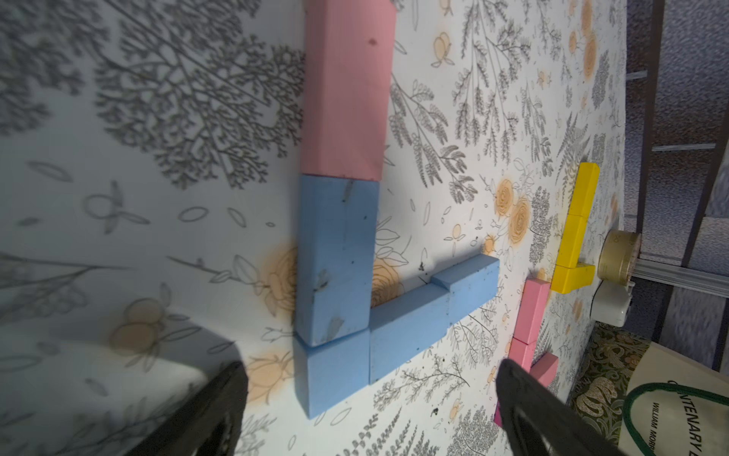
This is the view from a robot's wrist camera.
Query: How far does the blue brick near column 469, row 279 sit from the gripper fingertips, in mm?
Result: 95 mm.
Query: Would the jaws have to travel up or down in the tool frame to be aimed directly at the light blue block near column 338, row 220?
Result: Up.
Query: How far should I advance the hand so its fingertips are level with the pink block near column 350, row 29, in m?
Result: 0.040 m.
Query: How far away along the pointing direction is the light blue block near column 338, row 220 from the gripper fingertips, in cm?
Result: 2.2 cm.
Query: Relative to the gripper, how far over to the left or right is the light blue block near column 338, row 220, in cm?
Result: Left by 1.1 cm.
